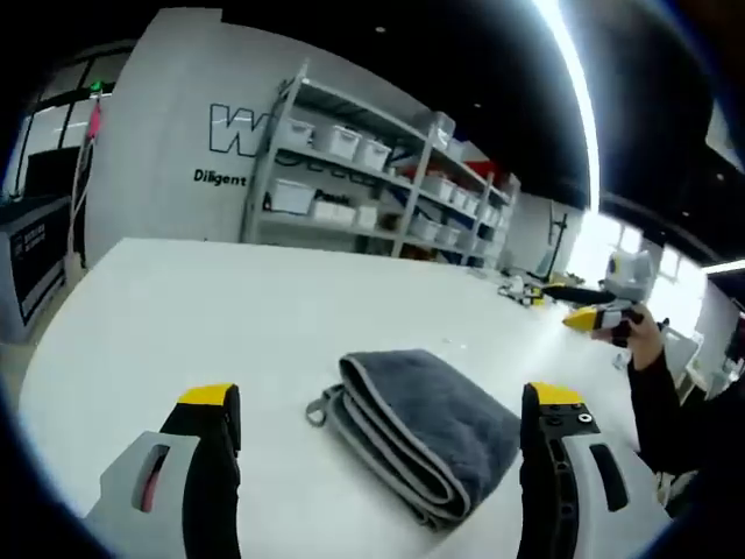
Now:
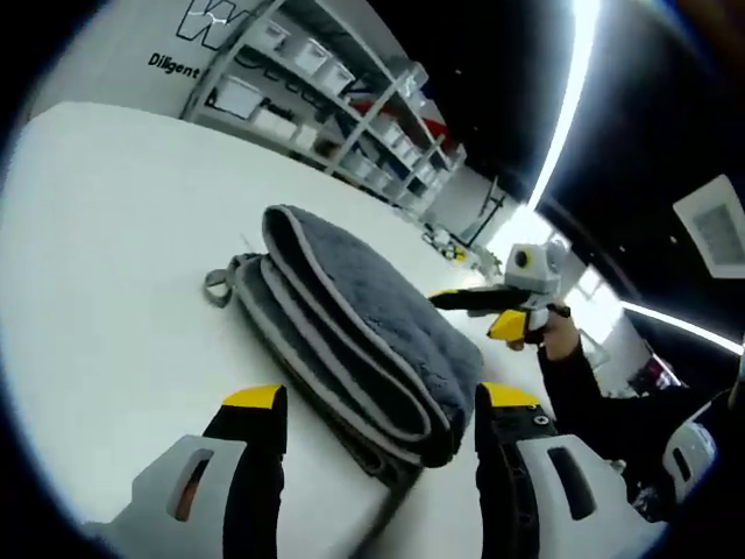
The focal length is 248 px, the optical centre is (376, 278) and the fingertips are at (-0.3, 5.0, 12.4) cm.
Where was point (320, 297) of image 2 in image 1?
[383, 419]
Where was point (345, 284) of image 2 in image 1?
[400, 408]
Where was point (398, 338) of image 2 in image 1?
[439, 438]
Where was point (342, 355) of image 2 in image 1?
[399, 455]
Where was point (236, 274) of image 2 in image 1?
[328, 404]
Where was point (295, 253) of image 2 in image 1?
[363, 390]
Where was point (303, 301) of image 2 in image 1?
[372, 421]
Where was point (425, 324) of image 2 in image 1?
[469, 418]
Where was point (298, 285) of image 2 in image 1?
[368, 412]
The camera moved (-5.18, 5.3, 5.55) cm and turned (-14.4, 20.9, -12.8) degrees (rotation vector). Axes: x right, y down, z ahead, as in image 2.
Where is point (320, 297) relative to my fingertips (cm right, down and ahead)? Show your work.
In image 1: (383, 419)
Lens distortion: large, but it mostly cancels out here
Corrected for the turn = (383, 419) rotated by (14.4, -20.9, 12.8) degrees = (269, 341)
Disparity in x = 269 - 320 = -51 px
Pixels from centre = 269 - 376 = -107 px
Depth = (focal length × move right - pixels from centre × move ahead) / disparity = (248 × (-5.18) - (-107) × 5.55) / (-51) = (-1284.64 - (-593.85)) / (-51) = -690.79 / (-51) = 13.5 cm
Right of the camera = (x - centre x) × depth / focal length = (320 - 376) × 13.5 / 248 = -3.0 cm
Down from the camera = (y - centre y) × depth / focal length = (297 - 278) × 13.5 / 248 = 1.0 cm
Offset = (right, down, depth) - fingertips = (-3.0, 1.0, 13.5) - (-0.3, 5.0, 12.4) = (-2.7, -4.0, 1.1) cm
Between the fingers? no
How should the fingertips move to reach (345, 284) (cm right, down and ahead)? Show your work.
In image 1: (400, 408)
Lens distortion: small
Corrected for the turn = (400, 408) rotated by (14.4, -20.9, 12.8) degrees = (288, 333)
Disparity in x = 288 - 345 = -57 px
Pixels from centre = 288 - 376 = -88 px
Depth = (focal length × move right - pixels from centre × move ahead) / disparity = (248 × (-5.18) - (-88) × 5.55) / (-57) = (-1284.64 - (-488.4)) / (-57) = -796.24 / (-57) = 14.0 cm
Right of the camera = (x - centre x) × depth / focal length = (345 - 376) × 14.0 / 248 = -1.8 cm
Down from the camera = (y - centre y) × depth / focal length = (284 - 278) × 14.0 / 248 = 0.3 cm
Offset = (right, down, depth) - fingertips = (-1.8, 0.3, 14.0) - (-0.3, 5.0, 12.4) = (-1.5, -4.7, 1.6) cm
Between the fingers? no
